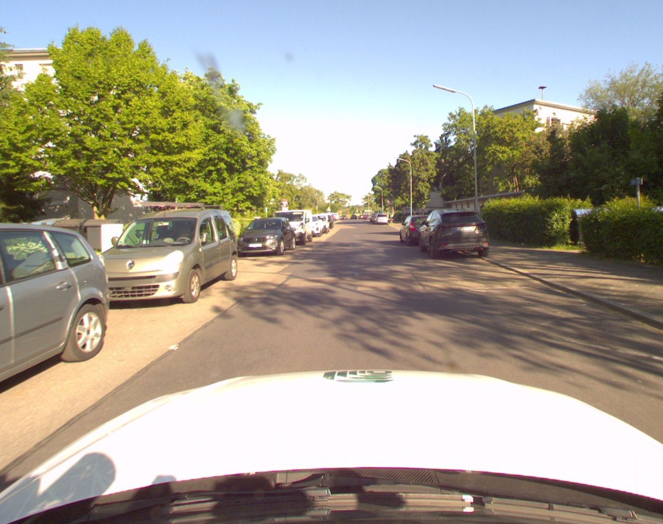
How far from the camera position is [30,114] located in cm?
1785

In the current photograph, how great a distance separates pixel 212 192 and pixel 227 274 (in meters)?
18.7

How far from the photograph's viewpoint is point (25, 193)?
19517 mm

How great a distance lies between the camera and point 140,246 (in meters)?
9.21

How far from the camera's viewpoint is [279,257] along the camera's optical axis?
16765 millimetres

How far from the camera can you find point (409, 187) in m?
58.4

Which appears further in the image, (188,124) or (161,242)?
(188,124)

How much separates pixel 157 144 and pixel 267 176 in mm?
12419

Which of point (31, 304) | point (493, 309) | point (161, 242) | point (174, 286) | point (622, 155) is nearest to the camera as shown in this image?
point (31, 304)

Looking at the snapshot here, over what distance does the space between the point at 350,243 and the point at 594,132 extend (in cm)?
1568

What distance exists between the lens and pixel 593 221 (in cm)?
1219

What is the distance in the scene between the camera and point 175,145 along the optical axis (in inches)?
770

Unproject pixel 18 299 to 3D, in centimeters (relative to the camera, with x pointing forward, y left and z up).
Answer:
(408, 286, -32)

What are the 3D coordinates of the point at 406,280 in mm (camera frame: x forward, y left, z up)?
(9757, -1754, -409)

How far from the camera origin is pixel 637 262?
412 inches

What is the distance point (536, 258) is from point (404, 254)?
4.85 meters

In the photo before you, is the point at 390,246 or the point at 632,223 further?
the point at 390,246

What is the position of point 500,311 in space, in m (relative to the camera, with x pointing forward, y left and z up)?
(6.64, -2.66, -0.75)

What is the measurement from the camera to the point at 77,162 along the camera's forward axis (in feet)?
64.3

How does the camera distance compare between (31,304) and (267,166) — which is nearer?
(31,304)

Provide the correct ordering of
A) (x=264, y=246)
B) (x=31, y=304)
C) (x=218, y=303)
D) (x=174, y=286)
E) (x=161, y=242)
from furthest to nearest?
(x=264, y=246) → (x=161, y=242) → (x=218, y=303) → (x=174, y=286) → (x=31, y=304)

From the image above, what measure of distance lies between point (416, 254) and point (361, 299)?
28.4 ft

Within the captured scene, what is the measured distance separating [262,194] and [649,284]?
2313 centimetres
